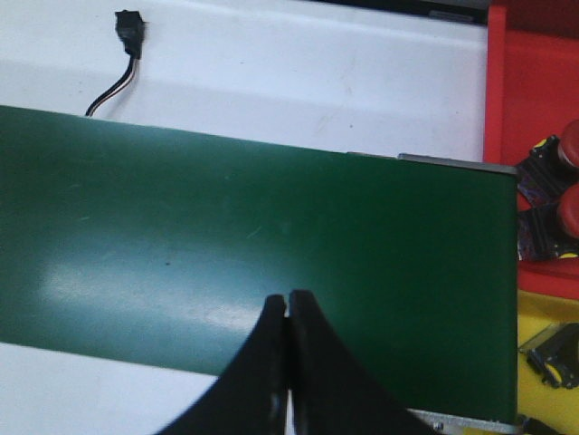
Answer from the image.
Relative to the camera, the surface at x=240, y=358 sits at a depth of 0.080 meters.
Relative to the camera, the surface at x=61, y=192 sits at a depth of 0.279 meters.
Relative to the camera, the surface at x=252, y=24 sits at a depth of 0.396 meters.
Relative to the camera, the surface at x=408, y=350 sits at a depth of 0.254 meters.
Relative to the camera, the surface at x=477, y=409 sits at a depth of 0.245 meters.
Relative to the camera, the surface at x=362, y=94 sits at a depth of 0.377 meters.
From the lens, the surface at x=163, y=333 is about 0.256 meters away.
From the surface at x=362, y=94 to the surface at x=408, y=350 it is 0.214 meters.
